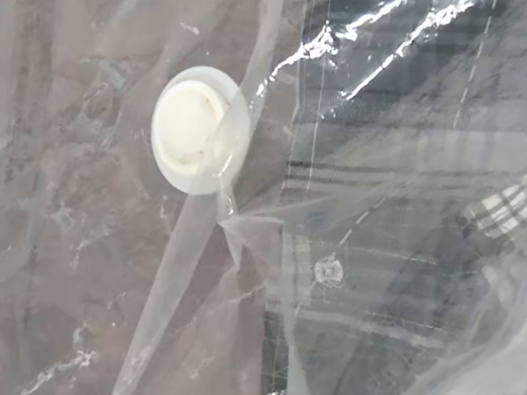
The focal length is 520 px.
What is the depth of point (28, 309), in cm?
27.2
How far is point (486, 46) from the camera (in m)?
0.201
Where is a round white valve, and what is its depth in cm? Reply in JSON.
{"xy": [200, 114], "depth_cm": 25.0}
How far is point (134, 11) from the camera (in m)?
0.266
